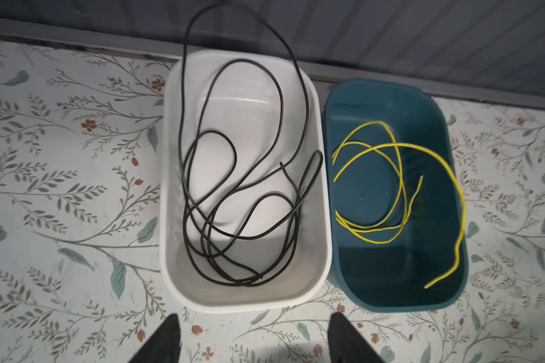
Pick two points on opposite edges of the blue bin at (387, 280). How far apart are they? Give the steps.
Physical size: about 24.6 cm
Edge pixels: (388, 82), (404, 311)
Apparent size = sqrt((404 - 388)^2 + (311 - 82)^2) = 230 px
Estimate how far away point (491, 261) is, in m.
0.344
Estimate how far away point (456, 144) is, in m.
0.372
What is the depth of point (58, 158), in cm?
25.6
